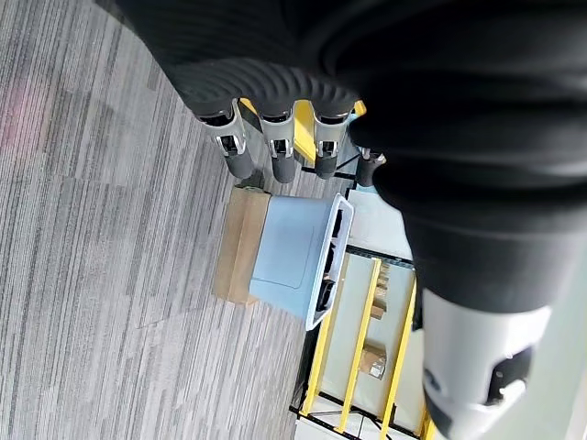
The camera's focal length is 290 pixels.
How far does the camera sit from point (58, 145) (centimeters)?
53.1 cm
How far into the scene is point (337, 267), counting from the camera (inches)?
51.3 in
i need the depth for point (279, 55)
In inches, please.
2.7 in
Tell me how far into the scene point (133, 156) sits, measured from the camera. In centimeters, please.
66.9 cm
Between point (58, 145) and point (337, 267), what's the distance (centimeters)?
104.0 cm
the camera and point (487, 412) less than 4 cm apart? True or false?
false
